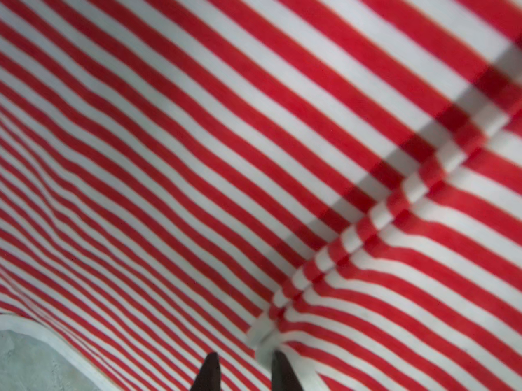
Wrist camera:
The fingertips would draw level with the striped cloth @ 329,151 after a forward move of 15 millimetres.
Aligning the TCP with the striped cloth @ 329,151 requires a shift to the right.
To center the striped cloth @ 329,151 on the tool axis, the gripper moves 25 millimetres right and 65 millimetres up.
